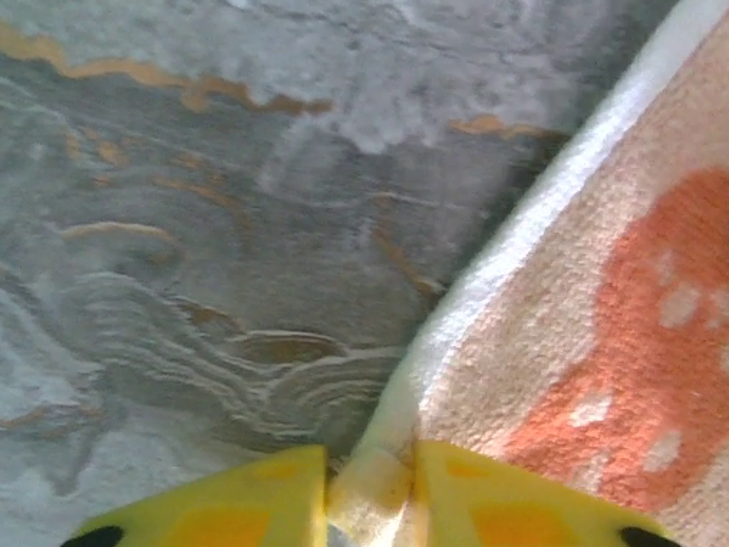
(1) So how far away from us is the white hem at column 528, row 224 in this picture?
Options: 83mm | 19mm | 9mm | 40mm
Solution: 83mm
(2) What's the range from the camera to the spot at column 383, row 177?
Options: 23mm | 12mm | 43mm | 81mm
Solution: 81mm
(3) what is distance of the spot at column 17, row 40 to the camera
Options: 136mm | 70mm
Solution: 70mm
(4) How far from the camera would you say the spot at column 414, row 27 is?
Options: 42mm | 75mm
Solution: 75mm
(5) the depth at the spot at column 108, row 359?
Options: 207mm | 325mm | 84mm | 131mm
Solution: 84mm
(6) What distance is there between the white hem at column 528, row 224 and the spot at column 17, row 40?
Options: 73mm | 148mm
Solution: 73mm
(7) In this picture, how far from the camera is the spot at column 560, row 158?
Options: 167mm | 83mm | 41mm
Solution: 83mm
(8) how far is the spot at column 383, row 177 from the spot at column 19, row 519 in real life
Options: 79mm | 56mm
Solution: 79mm
